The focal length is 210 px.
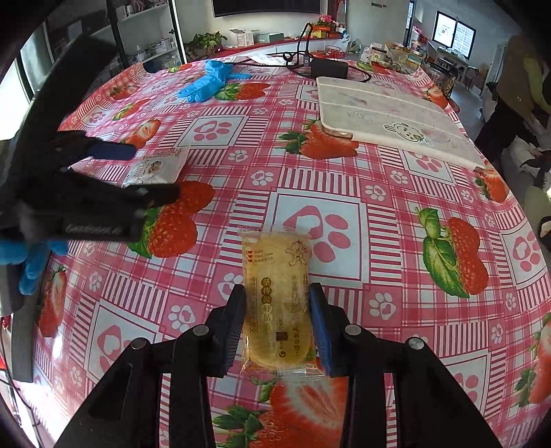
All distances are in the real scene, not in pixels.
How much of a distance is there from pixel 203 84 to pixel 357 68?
1.108 ft

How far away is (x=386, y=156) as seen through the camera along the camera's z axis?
0.189 m

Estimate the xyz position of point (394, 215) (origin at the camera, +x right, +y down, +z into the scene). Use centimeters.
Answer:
(9.4, -1.6, 15.2)

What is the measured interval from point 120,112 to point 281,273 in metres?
0.485

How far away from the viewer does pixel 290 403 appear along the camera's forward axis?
0.094 m

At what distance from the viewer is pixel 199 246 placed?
14.4 cm

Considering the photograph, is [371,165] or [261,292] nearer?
[261,292]

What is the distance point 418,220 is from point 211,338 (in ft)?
0.560

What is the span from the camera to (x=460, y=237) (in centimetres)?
13.9

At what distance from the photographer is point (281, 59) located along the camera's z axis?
0.330m

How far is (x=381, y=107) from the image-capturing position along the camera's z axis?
0.747 feet

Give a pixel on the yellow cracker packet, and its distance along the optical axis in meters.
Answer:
(276, 293), 0.113 meters

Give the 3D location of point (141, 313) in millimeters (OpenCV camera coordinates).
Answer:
(-96, 55, 120)

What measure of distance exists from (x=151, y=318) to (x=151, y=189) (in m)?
0.090

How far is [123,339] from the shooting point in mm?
109

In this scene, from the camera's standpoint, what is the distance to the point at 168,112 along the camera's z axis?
0.257 meters

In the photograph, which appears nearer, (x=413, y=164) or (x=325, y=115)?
(x=413, y=164)
